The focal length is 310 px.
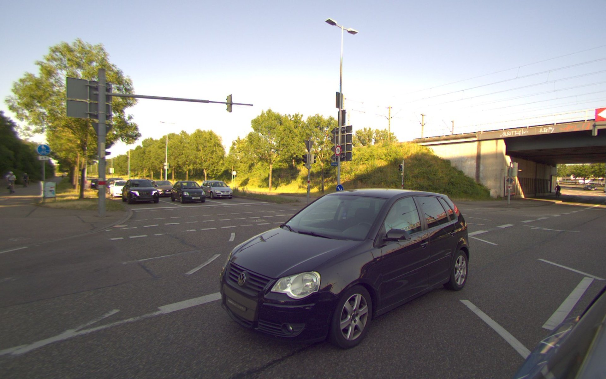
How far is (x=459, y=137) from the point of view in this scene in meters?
35.9

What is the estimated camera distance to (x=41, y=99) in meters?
18.2

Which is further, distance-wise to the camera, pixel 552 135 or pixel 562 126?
pixel 552 135

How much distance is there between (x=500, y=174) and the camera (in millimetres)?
32665

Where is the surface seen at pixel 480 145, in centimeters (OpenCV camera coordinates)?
(1986, -429, 3434)

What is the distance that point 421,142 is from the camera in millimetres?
39902

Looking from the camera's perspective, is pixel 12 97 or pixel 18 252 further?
pixel 12 97

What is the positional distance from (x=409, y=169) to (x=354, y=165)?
294 inches

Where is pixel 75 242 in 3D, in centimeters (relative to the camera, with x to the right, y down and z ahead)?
(-575, 139, 806)

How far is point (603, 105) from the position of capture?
25910 mm

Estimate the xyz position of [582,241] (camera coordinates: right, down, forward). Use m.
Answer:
(7.69, 1.46, 8.49)

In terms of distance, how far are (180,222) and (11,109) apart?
54.2ft

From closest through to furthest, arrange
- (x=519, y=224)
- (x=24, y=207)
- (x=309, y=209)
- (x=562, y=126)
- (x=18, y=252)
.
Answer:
(x=309, y=209), (x=18, y=252), (x=519, y=224), (x=24, y=207), (x=562, y=126)

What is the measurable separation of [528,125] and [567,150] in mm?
8251

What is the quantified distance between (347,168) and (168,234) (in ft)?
112

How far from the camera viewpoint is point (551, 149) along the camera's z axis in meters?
33.8

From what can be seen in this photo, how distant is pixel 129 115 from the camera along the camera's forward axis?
22.9 meters

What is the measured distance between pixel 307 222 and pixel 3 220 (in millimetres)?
12482

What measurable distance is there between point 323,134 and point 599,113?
2326 cm

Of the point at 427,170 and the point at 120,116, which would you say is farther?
the point at 427,170

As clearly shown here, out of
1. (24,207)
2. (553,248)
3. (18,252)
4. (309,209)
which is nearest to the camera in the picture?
(309,209)

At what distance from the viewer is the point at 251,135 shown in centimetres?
3976

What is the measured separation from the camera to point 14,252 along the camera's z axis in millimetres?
6880
